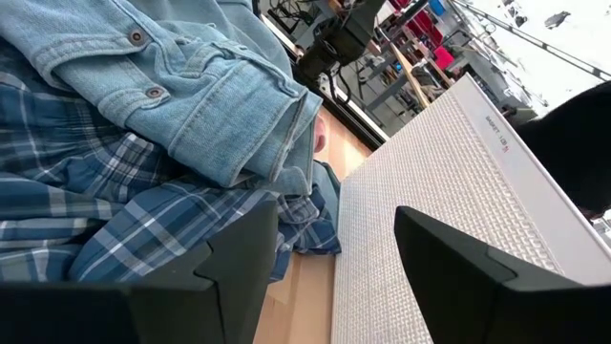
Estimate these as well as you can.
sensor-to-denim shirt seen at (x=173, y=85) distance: 0.17 meters.
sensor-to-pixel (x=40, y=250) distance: 0.13 meters.
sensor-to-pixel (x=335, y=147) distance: 0.54 meters.
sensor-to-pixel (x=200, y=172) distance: 0.17 meters.
